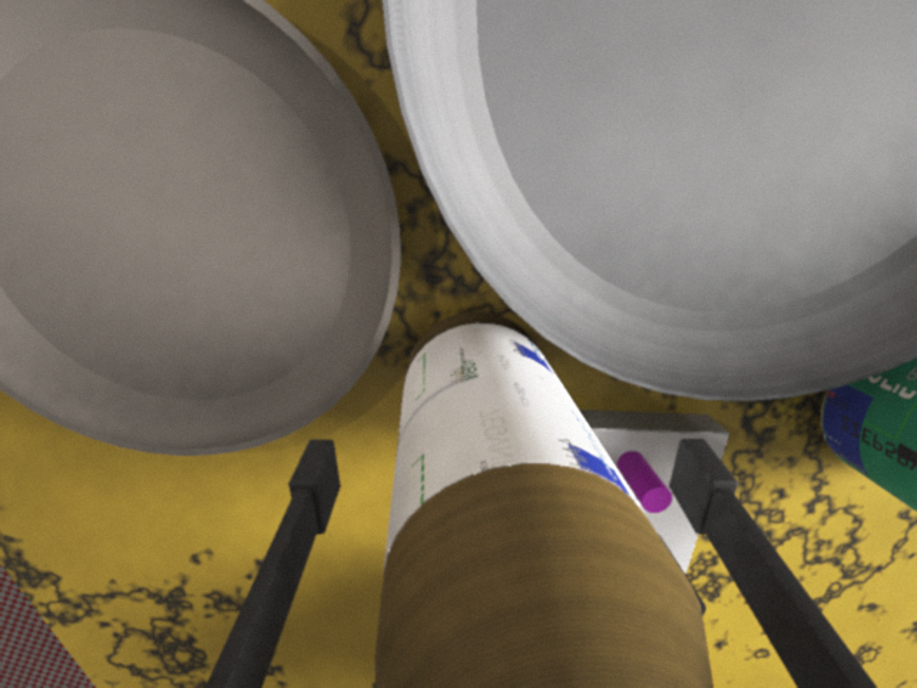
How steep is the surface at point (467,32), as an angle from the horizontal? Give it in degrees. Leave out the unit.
21
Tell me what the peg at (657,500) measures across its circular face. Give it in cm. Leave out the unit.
1.1
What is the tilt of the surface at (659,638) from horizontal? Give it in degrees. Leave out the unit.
67
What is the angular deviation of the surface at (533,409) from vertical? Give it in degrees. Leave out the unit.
0
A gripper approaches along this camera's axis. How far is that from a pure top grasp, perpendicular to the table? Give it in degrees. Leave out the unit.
20
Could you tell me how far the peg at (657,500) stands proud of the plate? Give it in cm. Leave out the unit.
2.2
